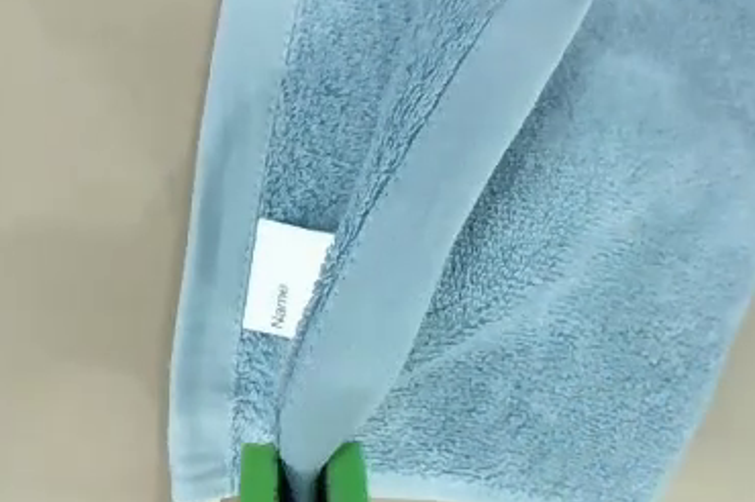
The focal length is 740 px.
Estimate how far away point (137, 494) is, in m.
0.222
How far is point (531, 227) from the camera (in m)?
0.200
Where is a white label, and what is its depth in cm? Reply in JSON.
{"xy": [288, 282], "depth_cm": 20.2}
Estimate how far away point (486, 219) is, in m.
0.198
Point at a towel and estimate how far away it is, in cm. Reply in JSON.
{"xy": [572, 198], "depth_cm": 20.0}
